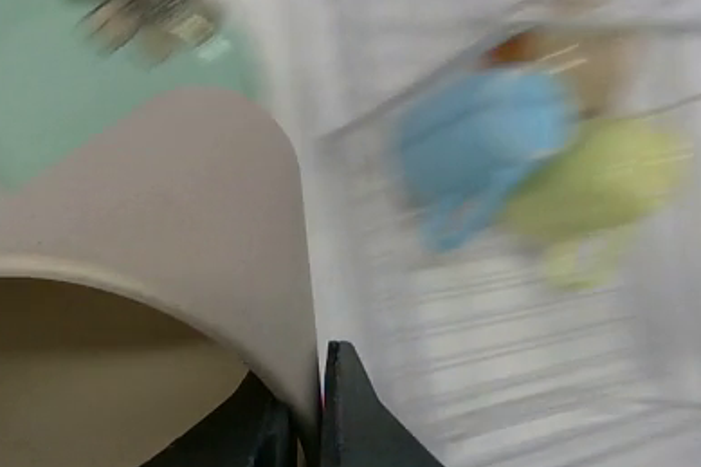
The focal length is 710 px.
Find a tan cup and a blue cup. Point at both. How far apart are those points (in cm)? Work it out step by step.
Tan cup: at (85, 318), depth: about 17.0 cm
Blue cup: at (474, 137), depth: about 41.8 cm
Gap in the image plane: about 16.6 cm
Depth gap = 41.8 - 17.0 = 24.8 cm
Distance = sqrt(gap in the image plane^2 + depth gap^2) = sqrt(16.6^2 + 24.8^2) = 29.8 cm
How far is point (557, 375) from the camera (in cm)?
61.3
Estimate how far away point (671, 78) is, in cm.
71.9
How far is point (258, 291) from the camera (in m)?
0.12
